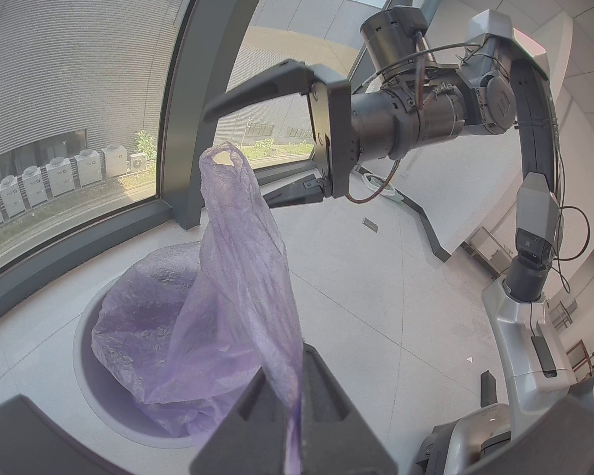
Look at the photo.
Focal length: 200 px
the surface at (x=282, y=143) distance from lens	3.9 ft
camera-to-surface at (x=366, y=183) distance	7.3 ft
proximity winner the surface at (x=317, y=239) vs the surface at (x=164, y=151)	the surface at (x=164, y=151)
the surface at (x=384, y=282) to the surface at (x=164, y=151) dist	3.3 ft
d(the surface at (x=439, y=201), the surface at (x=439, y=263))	3.5 ft
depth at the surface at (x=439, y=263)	4.9 ft
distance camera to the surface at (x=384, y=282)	2.9 ft
